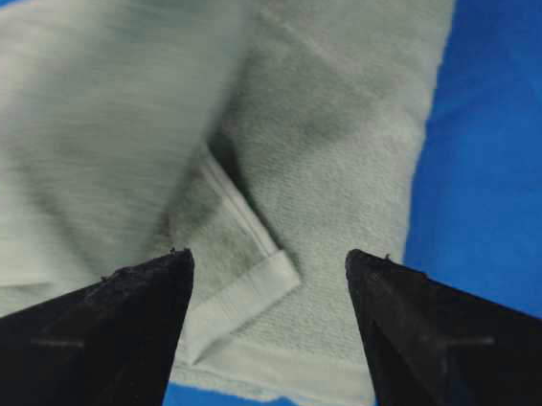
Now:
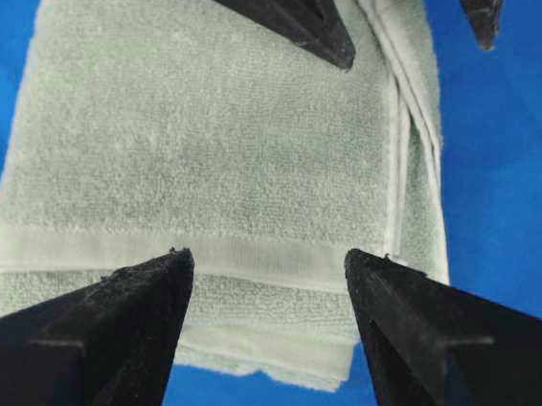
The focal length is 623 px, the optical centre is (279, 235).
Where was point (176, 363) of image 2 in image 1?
[199, 386]
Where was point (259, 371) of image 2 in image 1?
[284, 397]
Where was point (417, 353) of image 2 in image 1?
on the gripper
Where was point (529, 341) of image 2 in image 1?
on the gripper
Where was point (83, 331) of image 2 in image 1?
on the gripper
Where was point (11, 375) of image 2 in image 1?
on the gripper
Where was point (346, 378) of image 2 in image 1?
out of view
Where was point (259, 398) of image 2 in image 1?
out of view
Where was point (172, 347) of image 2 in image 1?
on the gripper
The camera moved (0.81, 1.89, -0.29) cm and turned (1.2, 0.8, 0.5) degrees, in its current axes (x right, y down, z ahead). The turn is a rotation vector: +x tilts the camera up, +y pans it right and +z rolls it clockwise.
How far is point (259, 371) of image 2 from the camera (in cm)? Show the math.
Same point in image 1: (284, 397)
Lens distortion: small
Corrected for the turn = (284, 397) rotated by (-1.2, -0.8, -0.5) degrees = (277, 411)
Disparity in y = 411 - 371 = 40 px
Pixels from centre = 411 - 235 = 176 px
Depth = (focal length * move down - pixels from centre * move ahead) / disparity = (623 * 1.89 - 176 * (-0.29)) / 40 = (1177.47 - (-51.04)) / 40 = 1228.51 / 40 = 30.7 cm
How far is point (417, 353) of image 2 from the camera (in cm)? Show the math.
Same point in image 1: it moves with the camera, so can't triangulate
Depth by eye ~ 10.1 cm
